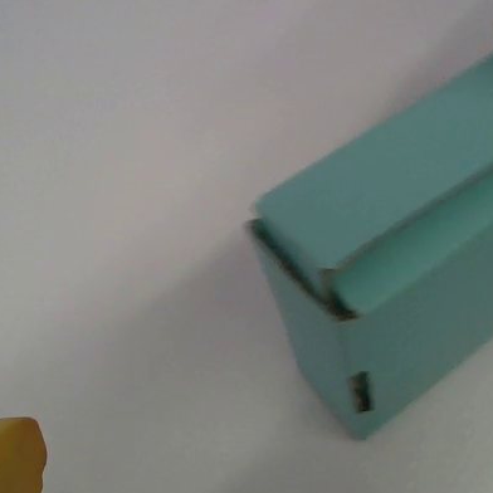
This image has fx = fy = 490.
Hand cam up/down from the gripper axis for the box at (464, 237) ... up
fingertip plane to the box at (464, 237) ... 4.4 cm
the box at (464, 237) lateral offset from jaws ... 4.5 cm right
